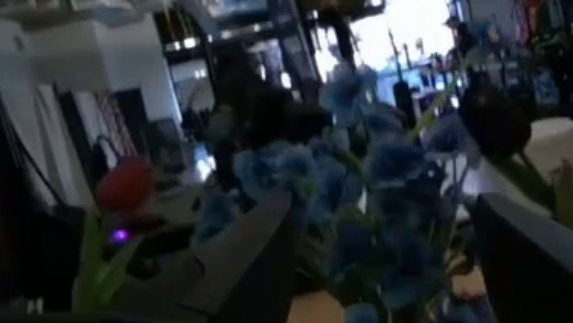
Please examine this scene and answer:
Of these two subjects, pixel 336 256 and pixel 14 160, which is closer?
pixel 336 256

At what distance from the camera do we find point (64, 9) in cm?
497.6

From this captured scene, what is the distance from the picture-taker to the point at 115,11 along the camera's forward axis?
503.8cm

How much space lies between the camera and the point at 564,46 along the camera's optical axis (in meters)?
4.334

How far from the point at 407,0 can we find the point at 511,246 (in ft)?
17.504

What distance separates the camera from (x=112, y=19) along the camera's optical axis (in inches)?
198.21

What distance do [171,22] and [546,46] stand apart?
371.8 centimetres

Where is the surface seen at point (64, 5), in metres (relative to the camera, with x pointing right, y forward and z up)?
(-2.127, 4.966, 1.517)

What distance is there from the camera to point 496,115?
10.24 inches

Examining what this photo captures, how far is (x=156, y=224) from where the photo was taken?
1225mm

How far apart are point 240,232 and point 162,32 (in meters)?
5.319

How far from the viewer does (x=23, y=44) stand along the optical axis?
16.293 feet

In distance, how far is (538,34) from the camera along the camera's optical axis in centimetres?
448.5

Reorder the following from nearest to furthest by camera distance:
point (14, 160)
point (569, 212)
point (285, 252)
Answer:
point (285, 252) → point (569, 212) → point (14, 160)

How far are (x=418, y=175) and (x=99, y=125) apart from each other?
16.777 feet

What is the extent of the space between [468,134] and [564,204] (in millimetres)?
96

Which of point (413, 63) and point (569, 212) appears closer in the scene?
point (569, 212)

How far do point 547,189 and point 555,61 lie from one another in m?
4.872

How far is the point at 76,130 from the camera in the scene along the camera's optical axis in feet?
16.162

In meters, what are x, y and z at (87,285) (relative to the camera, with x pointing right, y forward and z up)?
(-0.133, 0.358, -0.083)

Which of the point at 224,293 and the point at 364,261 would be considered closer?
the point at 224,293

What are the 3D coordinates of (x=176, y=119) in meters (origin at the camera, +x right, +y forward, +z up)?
(-1.089, 5.127, 0.428)

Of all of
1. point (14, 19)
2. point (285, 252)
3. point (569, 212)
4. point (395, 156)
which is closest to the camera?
point (285, 252)
